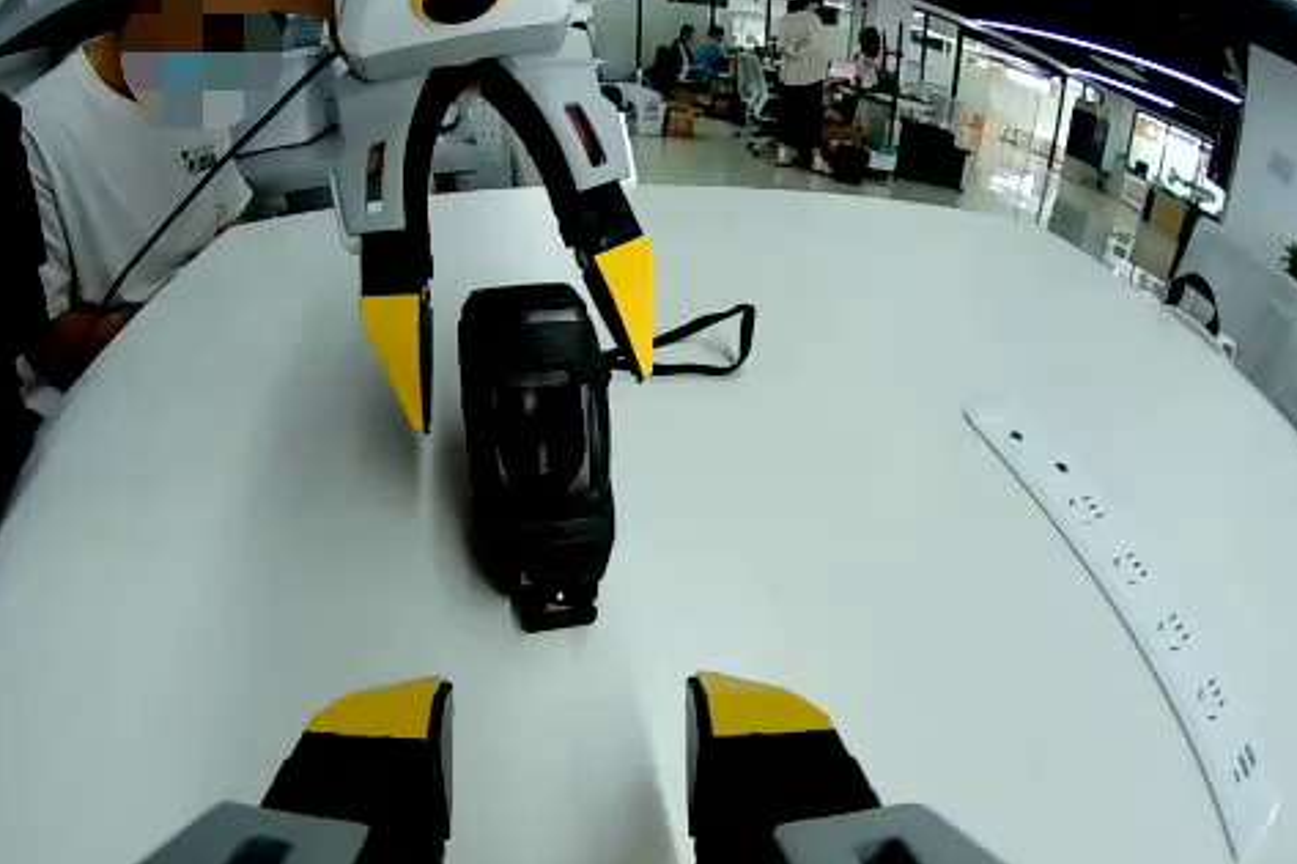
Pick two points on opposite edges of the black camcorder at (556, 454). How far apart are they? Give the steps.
Physical size ≈ 4.4 cm
Edge pixels: (467, 460), (609, 452)
Size in pixels = √((609 - 467)² + (460 - 452)²) = 142 px
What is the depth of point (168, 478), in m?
0.228
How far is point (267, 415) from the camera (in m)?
0.270
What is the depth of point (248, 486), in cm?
22.7
